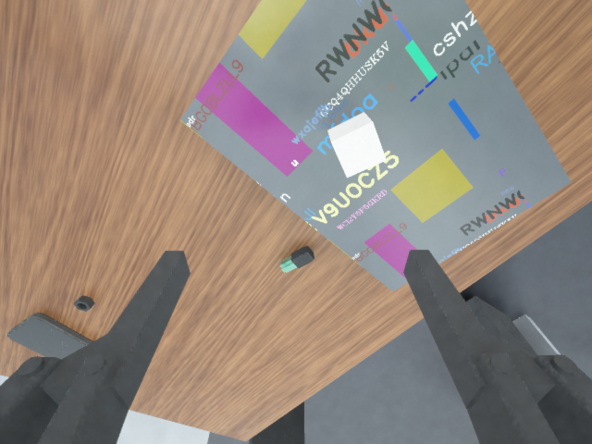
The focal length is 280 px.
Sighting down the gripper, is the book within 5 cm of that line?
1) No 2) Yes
1
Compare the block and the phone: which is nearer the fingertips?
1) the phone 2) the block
2
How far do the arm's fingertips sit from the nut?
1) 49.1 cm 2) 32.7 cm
2
